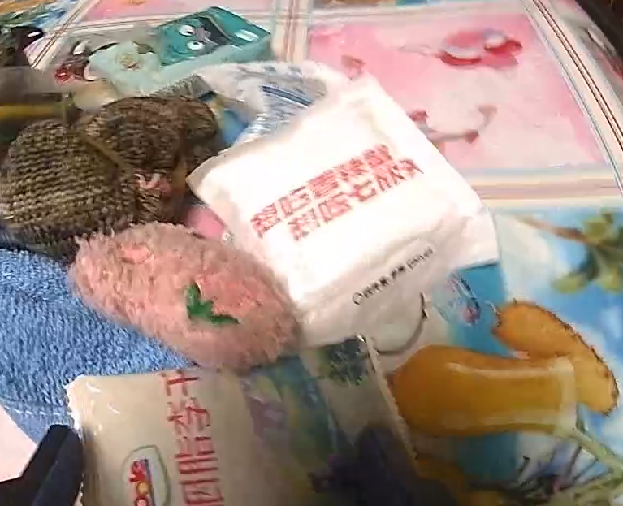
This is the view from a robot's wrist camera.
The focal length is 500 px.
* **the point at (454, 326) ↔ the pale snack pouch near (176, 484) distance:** 9.4 centimetres
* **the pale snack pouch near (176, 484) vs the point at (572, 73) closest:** the pale snack pouch near (176, 484)
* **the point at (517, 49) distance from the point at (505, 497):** 21.1 centimetres
